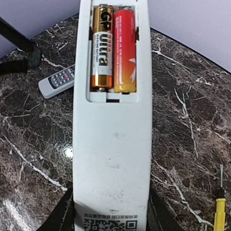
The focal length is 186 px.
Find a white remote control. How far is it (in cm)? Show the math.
Position in the image: (112, 151)
Opposite edges: (72, 110), (151, 110)
Span in the image = 151 - 72 = 79 px
Actual span ~ 3.5 cm
Depth = focal length * actual span / span in the image = 186 * 3.5 / 79 = 8.2 cm
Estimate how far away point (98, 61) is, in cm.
8.3
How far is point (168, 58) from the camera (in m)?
0.48
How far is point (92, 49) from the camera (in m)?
0.09
